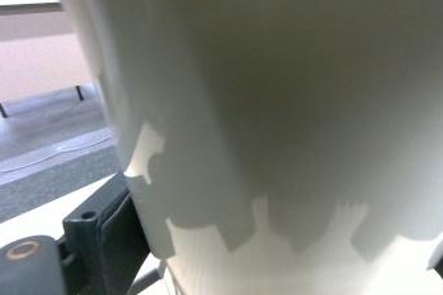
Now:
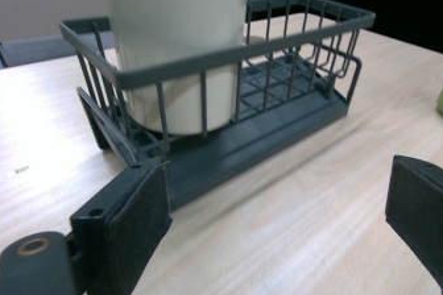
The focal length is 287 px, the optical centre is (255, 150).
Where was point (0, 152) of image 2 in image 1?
out of view
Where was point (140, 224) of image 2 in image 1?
on the gripper
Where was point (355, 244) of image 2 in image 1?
out of view
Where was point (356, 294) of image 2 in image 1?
out of view
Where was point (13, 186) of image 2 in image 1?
out of view
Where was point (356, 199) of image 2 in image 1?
out of view
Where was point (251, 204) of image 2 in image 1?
out of view
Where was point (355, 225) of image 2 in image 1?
out of view
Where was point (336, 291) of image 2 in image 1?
out of view
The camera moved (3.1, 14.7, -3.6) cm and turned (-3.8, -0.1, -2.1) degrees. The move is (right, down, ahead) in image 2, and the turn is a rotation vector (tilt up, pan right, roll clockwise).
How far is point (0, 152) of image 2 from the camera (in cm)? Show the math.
In image 1: out of view, so can't triangulate
Depth ≈ 23.0 cm
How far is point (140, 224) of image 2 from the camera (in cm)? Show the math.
In image 1: it moves with the camera, so can't triangulate
Depth ≈ 7.4 cm
